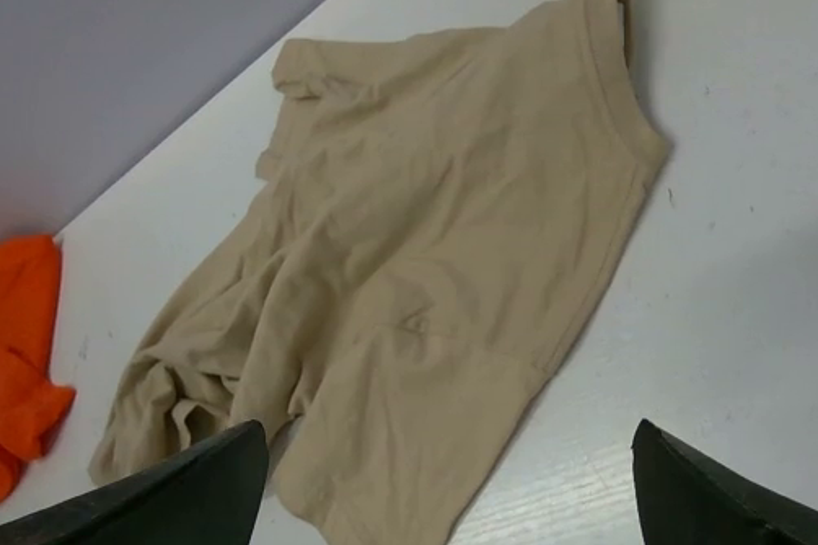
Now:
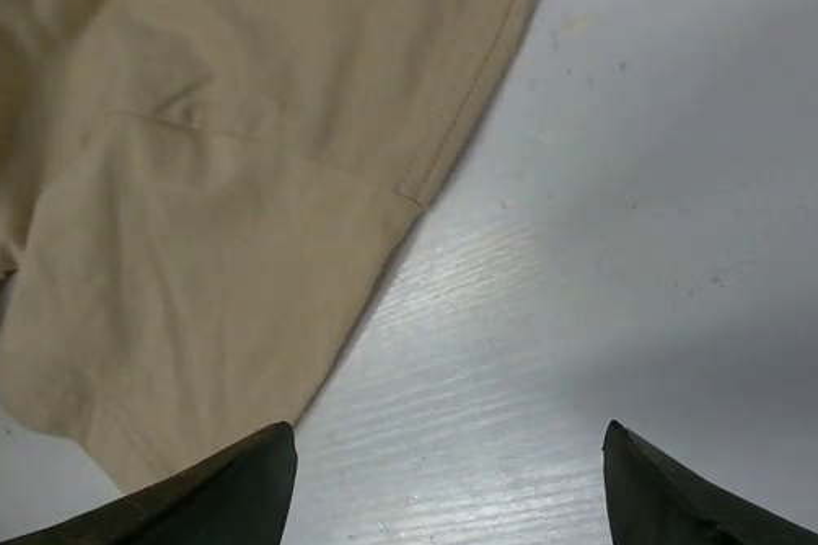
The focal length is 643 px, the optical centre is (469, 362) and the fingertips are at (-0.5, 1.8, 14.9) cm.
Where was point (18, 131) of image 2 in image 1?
[321, 333]
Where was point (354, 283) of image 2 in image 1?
[505, 420]
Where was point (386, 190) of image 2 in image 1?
[528, 365]
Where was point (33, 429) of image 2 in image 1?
[294, 515]
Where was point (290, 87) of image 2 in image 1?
[478, 309]
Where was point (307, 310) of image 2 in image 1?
[475, 439]
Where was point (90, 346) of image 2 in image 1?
[339, 461]
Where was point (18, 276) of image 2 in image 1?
[304, 416]
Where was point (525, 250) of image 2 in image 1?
[612, 404]
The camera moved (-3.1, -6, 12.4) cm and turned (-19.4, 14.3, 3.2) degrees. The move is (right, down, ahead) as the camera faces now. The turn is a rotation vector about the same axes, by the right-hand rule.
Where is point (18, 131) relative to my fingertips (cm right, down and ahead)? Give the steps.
Match in image 1: (321, 333)
Lens distortion: too large to triangulate
Depth ≈ 26.0 cm
Right of the camera ≈ -18.5 cm
Down from the camera ≈ -9.5 cm
Offset = (right, down, depth) - fingertips = (-18.5, -9.5, 26.0) - (-0.5, 1.8, 14.9) = (-18.0, -11.3, 11.1) cm
If I closed now, would that point be between the fingertips? no
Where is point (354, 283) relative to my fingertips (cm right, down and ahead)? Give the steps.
Match in image 1: (505, 420)
Lens distortion: small
Corrected for the turn = (505, 420) rotated by (19.4, -14.3, -3.2) degrees = (337, 199)
Shift in y = 199 - 283 = -84 px
Pixels from centre = 199 - 362 = -163 px
Depth = (focal length * move down - pixels from centre * move ahead) / shift = (643 * (-6) - (-163) * 12.4) / (-84) = (-3858 - (-2021.2)) / (-84) = -1836.8 / (-84) = 21.9 cm
Right of the camera = (x - centre x) * depth / focal length = (354 - 469) * 21.9 / 643 = -3.9 cm
Down from the camera = (y - centre y) * depth / focal length = (283 - 362) * 21.9 / 643 = -2.7 cm
Offset = (right, down, depth) - fingertips = (-3.9, -2.7, 21.9) - (-0.5, 1.8, 14.9) = (-3.4, -4.5, 7.0) cm
If I closed now, would that point be between the fingertips? no
